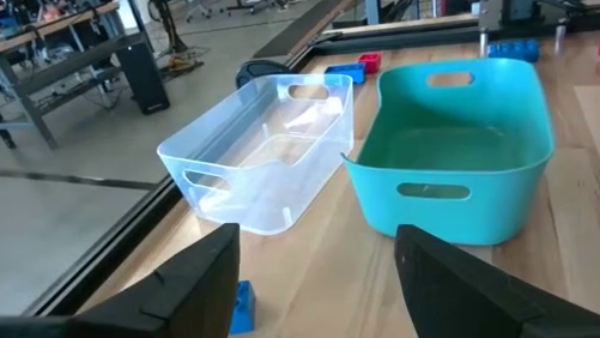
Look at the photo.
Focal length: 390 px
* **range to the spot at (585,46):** 21.7 inches
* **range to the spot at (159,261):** 13.8 inches
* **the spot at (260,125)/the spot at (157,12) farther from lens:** the spot at (157,12)
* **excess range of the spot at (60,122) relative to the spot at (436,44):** 108.9 inches
